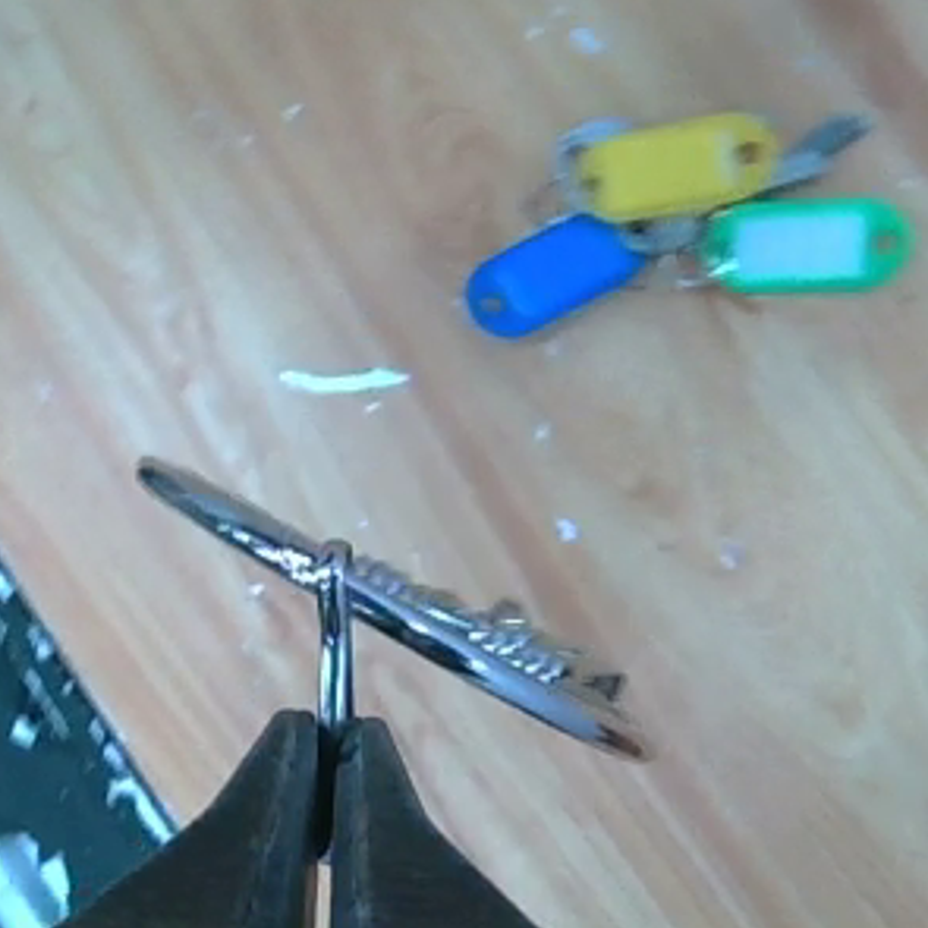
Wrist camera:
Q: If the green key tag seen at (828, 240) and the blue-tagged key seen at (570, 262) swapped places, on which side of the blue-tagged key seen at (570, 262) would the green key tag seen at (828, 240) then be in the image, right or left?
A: Left
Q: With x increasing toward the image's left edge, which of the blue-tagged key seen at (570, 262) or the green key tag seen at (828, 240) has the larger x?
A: The blue-tagged key
